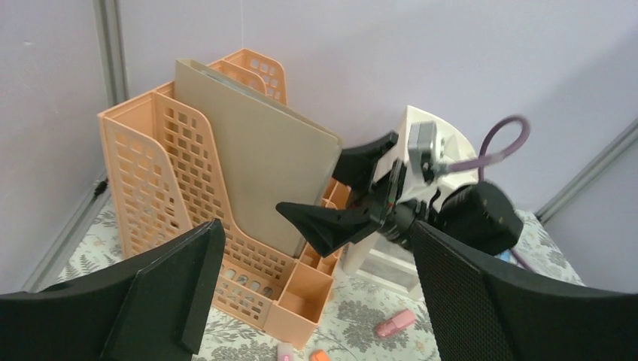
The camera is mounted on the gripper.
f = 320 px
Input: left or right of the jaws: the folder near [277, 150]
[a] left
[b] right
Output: [a] left
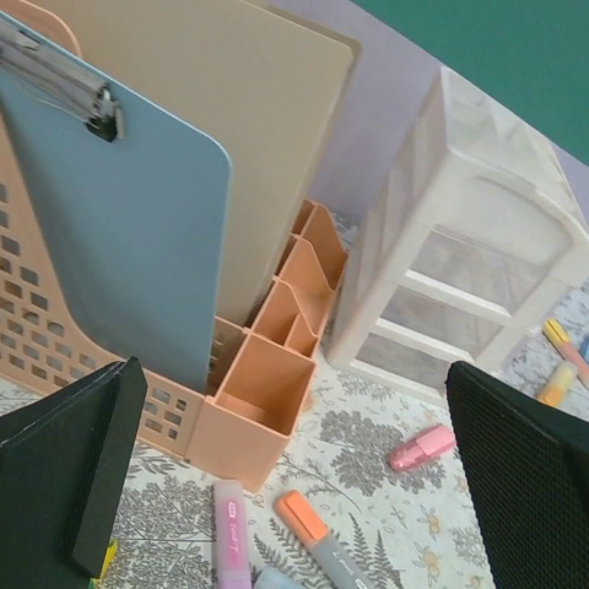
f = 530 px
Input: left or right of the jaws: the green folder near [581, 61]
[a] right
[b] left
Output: [a] right
